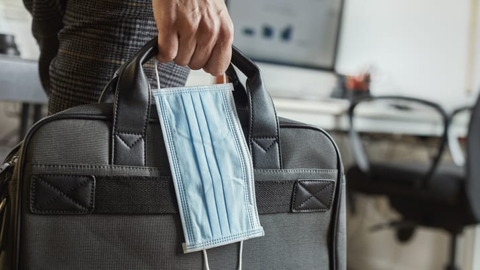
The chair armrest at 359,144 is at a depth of 182.9 cm.
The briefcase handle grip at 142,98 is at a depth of 80.5 cm.
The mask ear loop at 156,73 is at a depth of 85.9 cm.
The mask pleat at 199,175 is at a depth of 83.3 cm.
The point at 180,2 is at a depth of 81.2 cm.
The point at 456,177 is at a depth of 163.4 cm.
